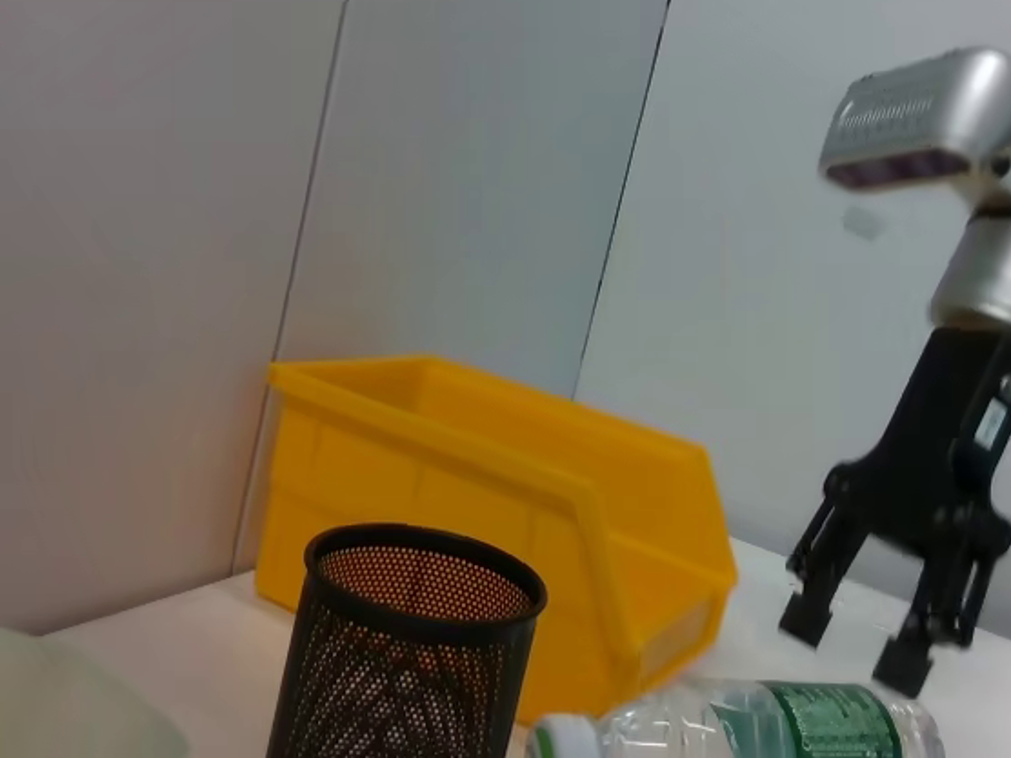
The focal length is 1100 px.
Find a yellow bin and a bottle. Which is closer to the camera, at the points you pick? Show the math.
Yellow bin: at (475, 468), depth ≈ 49.0 cm
Bottle: at (700, 717), depth ≈ 43.4 cm
Depths: 43.4 < 49.0
Answer: bottle
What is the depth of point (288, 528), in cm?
54.5
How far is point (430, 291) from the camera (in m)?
0.691
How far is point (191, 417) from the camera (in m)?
0.526
